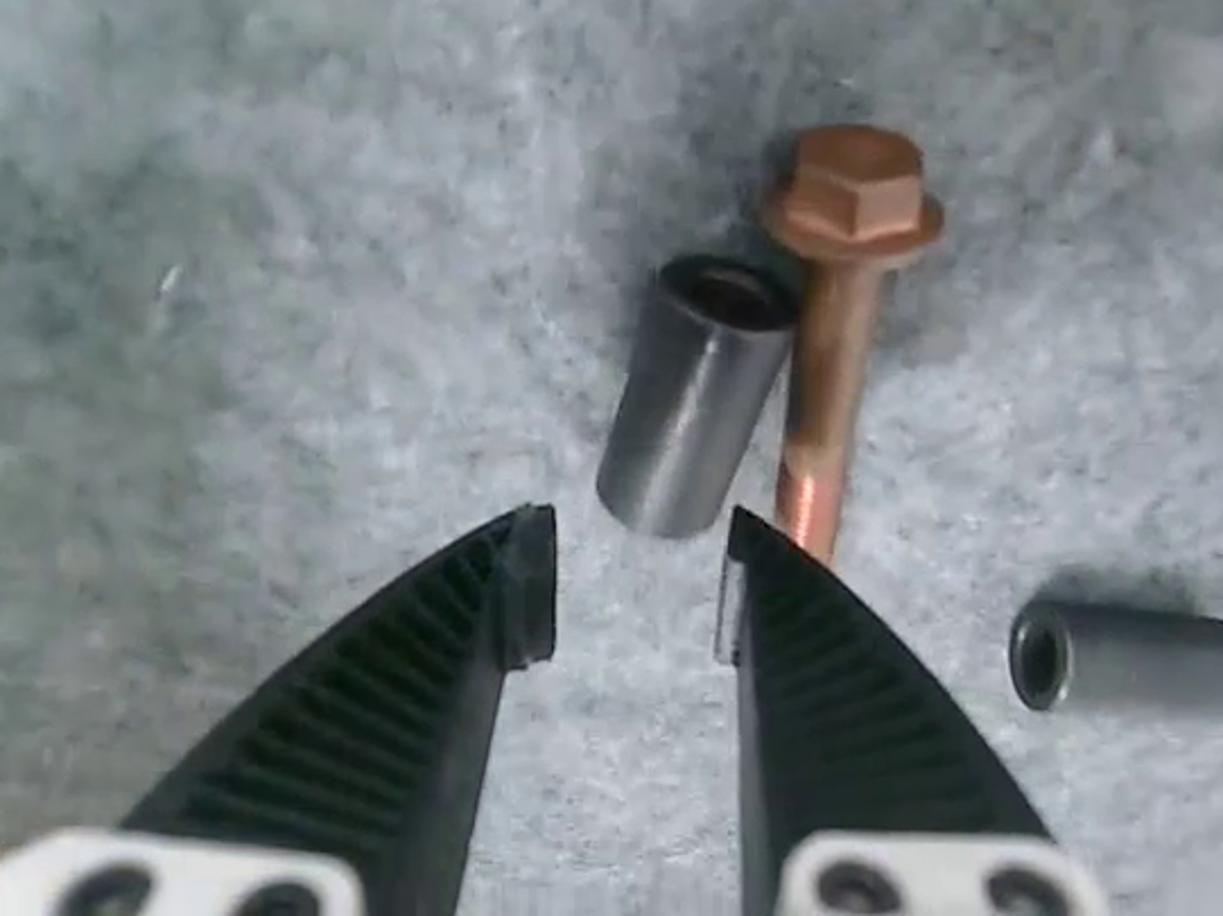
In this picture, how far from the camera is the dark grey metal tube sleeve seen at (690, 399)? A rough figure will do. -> The z-distance from the camera to the dark grey metal tube sleeve seen at (690, 399) is 13 centimetres.
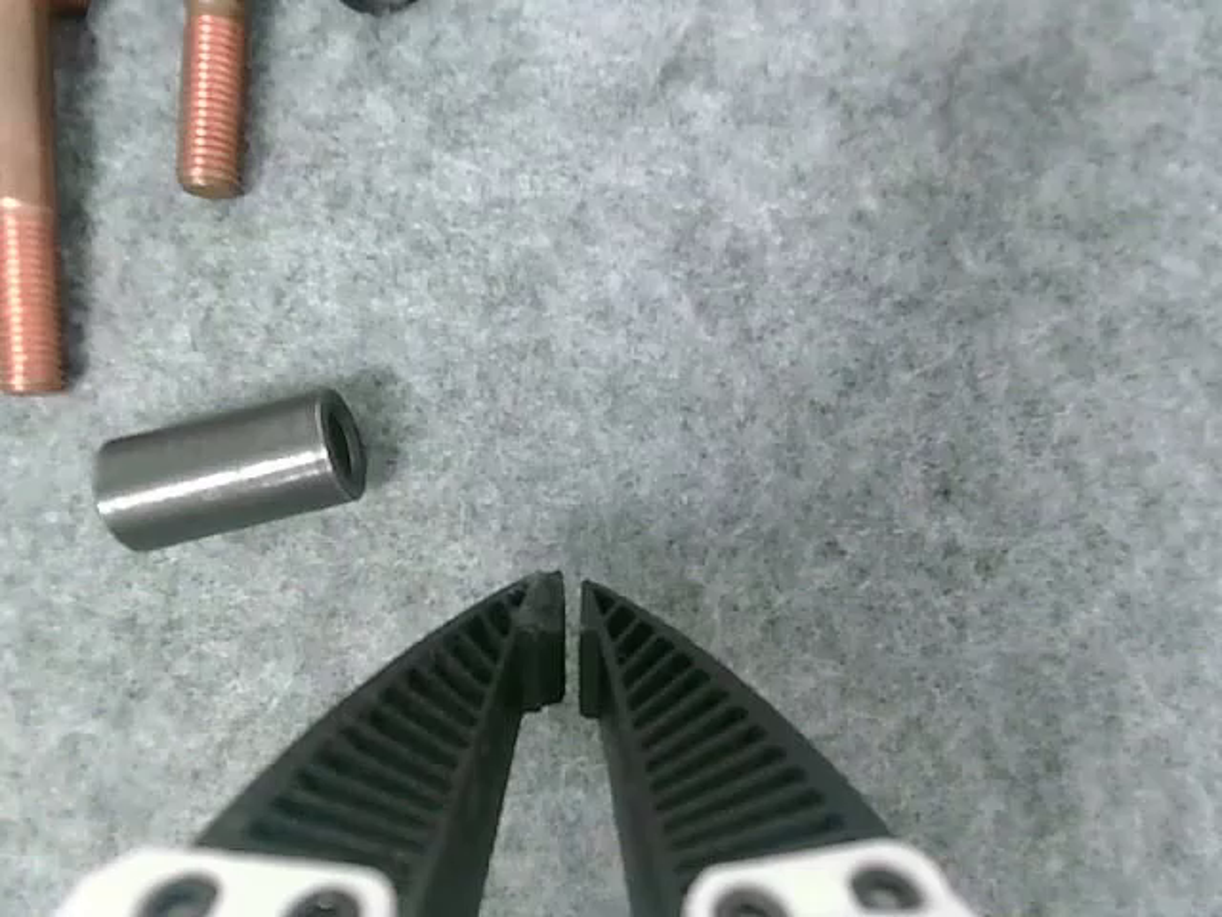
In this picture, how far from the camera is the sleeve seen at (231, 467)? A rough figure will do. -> The z-distance from the camera to the sleeve seen at (231, 467) is 12 centimetres.
